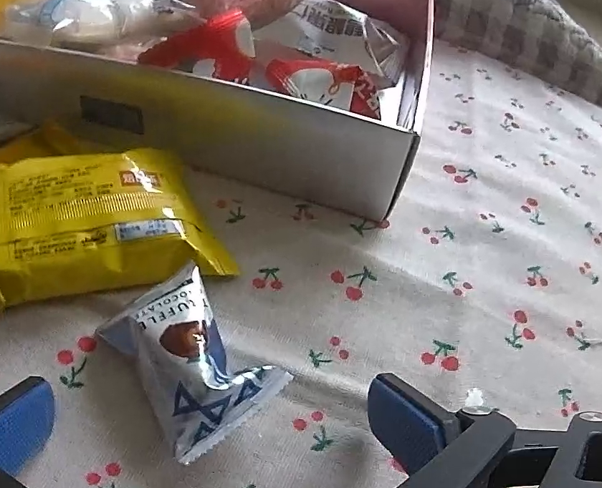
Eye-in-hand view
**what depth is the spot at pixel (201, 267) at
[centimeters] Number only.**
18.1

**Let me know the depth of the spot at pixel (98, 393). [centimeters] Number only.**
15.0

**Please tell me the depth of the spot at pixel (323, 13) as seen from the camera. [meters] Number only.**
0.261

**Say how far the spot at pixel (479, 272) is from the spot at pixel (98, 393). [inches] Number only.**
6.0

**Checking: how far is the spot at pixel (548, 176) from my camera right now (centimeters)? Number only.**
27.6

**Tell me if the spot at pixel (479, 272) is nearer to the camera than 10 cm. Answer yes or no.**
No

